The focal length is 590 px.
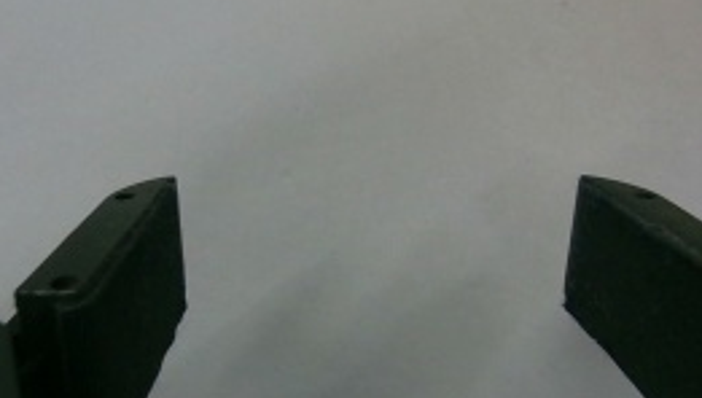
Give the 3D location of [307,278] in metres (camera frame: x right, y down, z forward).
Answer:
(-0.010, 0.018, 0.132)

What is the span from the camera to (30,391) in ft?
0.214

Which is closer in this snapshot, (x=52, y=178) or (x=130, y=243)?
(x=130, y=243)

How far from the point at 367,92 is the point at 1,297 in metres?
0.101

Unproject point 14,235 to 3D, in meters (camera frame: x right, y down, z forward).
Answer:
(-0.083, 0.009, 0.141)

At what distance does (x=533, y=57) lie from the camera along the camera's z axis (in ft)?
0.507

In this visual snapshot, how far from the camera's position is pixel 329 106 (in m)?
0.151

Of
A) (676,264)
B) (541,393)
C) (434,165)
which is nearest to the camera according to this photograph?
(676,264)

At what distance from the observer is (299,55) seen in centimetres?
15.9

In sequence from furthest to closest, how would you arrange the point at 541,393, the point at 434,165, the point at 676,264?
the point at 434,165 → the point at 541,393 → the point at 676,264

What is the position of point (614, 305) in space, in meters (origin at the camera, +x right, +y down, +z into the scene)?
(0.039, 0.016, 0.089)

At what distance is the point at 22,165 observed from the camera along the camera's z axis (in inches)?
5.88

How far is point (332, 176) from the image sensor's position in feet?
0.467

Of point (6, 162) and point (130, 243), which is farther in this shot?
point (6, 162)

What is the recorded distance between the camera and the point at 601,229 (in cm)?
9.0

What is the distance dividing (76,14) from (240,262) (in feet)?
0.325

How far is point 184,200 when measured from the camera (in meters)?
0.142

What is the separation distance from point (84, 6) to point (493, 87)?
0.124 m

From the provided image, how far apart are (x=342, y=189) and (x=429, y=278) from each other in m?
0.029

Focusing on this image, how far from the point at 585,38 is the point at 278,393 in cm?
11.9

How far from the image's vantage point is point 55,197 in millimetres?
144

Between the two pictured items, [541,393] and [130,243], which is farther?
[541,393]

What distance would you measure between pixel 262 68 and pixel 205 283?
61mm
